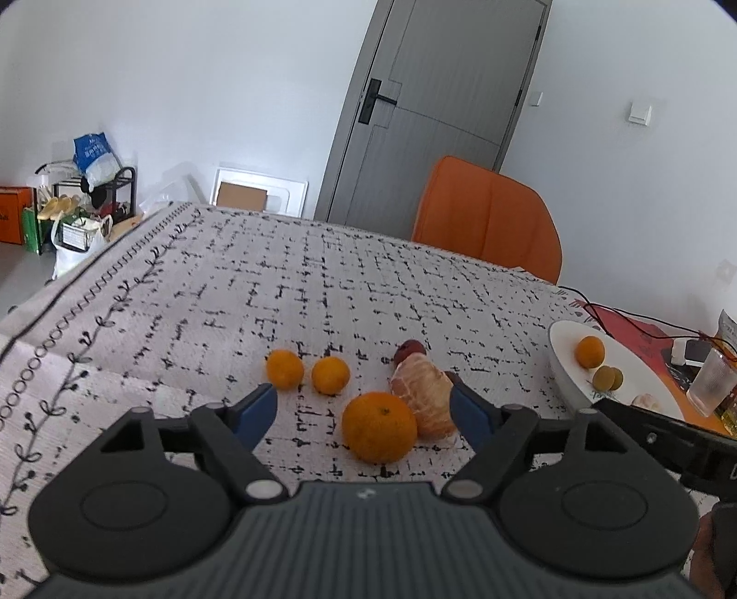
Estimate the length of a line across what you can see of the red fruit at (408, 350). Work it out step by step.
Actual span ≈ 2.5 cm
Opposite edges: (393, 357), (423, 344)
Apparent span = √((423 - 393)² + (357 - 344)²) = 33 px
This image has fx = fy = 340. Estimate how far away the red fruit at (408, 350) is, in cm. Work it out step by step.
Depth = focal length × actual span / apparent span = 340 × 2.5 / 33 = 25.8 cm
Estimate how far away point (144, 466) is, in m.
0.06
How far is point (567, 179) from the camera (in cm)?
116.7
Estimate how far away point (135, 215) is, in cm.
150.1
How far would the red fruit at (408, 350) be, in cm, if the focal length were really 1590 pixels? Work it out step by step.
Depth = focal length × actual span / apparent span = 1590 × 2.5 / 33 = 120.5 cm
